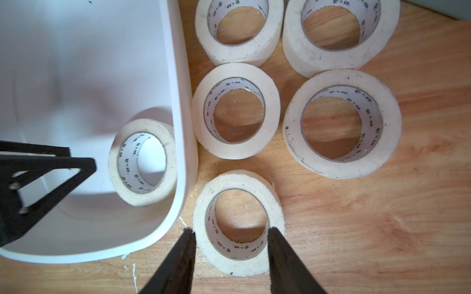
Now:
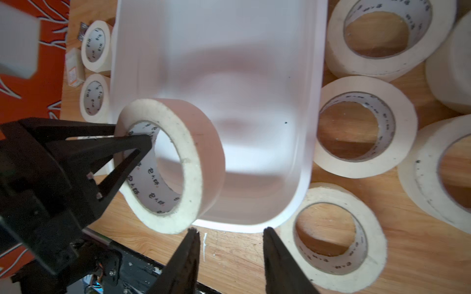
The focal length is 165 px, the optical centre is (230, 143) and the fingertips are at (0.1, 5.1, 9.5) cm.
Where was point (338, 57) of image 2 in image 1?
[209, 50]
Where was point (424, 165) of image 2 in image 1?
[292, 129]
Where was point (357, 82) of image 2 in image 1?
[227, 69]
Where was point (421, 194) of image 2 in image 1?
[296, 156]
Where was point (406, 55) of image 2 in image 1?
[258, 38]
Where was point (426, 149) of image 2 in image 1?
[290, 115]
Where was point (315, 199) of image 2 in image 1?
[218, 189]
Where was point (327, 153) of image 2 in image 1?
[220, 141]
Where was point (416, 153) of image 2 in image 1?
[285, 121]
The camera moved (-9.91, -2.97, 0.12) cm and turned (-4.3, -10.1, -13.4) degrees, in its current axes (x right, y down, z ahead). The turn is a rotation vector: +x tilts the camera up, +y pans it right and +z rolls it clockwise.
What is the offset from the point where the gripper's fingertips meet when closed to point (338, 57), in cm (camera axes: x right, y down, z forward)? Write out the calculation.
Same point in image 1: (209, 50)
Lens distortion: small
Corrected for the turn = (209, 50) rotated by (4.3, 10.1, 13.4) degrees = (262, 33)
Parallax in x = 262 − 338 = -76 px
Pixels from centre = 262 − 230 = 32 px
Depth = (focal length × move right − pixels from centre × move ahead) ÷ parallax = (165 × (-9.91) − 32 × 0.12) ÷ (-76) = (-1635.15 − 3.84) ÷ (-76) = -1638.99 ÷ (-76) = 21.6 cm
Right of the camera ≈ 14.2 cm
Down from the camera ≈ -10.5 cm
Offset = (right, down, depth) − fingertips = (14.2, -10.5, 21.6) − (0.1, 5.1, 9.5) = (14.1, -15.6, 12.1) cm
Is that point where the fingertips would close? no
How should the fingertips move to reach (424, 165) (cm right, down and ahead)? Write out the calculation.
Same point in image 1: (292, 129)
Lens distortion: small
Corrected for the turn = (292, 129) rotated by (4.3, 10.1, 13.4) degrees = (332, 135)
Parallax in x = 332 − 424 = -92 px
Pixels from centre = 332 − 230 = 102 px
Depth = (focal length × move right − pixels from centre × move ahead) ÷ parallax = (165 × (-9.91) − 102 × 0.12) ÷ (-92) = (-1635.15 − 12.24) ÷ (-92) = -1647.39 ÷ (-92) = 17.9 cm
Right of the camera ≈ 21.1 cm
Down from the camera ≈ 2.2 cm
Offset = (right, down, depth) − fingertips = (21.1, 2.2, 17.9) − (0.1, 5.1, 9.5) = (21.0, -2.9, 8.4) cm
Is that point where the fingertips would close? no
